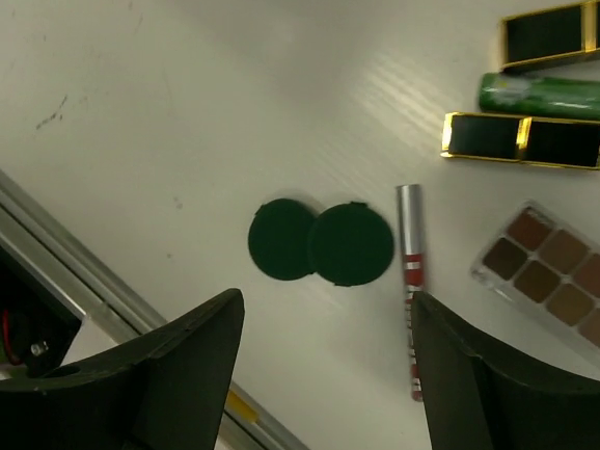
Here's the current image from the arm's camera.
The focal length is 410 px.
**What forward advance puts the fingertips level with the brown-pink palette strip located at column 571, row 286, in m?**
0.042 m

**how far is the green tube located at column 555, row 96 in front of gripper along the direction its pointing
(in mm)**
97 mm

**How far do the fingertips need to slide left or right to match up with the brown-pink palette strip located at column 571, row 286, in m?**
0.128 m right

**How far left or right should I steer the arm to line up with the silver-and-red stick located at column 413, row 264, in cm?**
4.7 cm right

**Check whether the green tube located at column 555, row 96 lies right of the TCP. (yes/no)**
yes

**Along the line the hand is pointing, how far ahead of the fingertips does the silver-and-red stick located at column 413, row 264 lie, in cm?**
6.3 cm

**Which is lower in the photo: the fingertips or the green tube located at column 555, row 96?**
the fingertips

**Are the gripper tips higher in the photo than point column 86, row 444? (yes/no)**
yes

